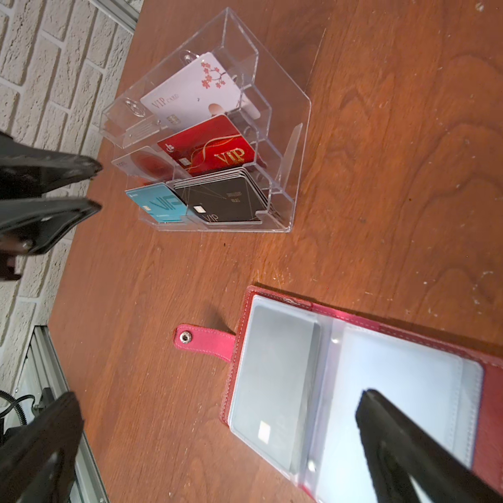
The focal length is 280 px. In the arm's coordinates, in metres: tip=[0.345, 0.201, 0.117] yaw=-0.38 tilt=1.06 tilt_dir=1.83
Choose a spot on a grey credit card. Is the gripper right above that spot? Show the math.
Grey credit card: pixel (276, 382)
Where the gripper would land: (343, 379)
Gap right in the picture: about -0.045 m
Gap up in the picture: about -0.005 m
Picture right, in the arm's axes = (cos(yaw), sin(yaw)) = (cos(-0.38), sin(-0.38)) = (0.929, -0.371)
Picture up, in the arm's axes = (-sin(yaw), cos(yaw)) = (0.371, 0.929)
Move = gap right * picture right + gap up * picture up = -0.045 * (0.929, -0.371) + (-0.005) * (0.371, 0.929) = (-0.044, 0.012) m
Goal = tip + move = (0.345, 0.201) + (-0.044, 0.012) = (0.301, 0.213) m
Distance to move = sqrt((-0.044)^2 + 0.012^2) = 0.046 m
Lined up (within 0.02 m)? 0.046 >= 0.02, so no
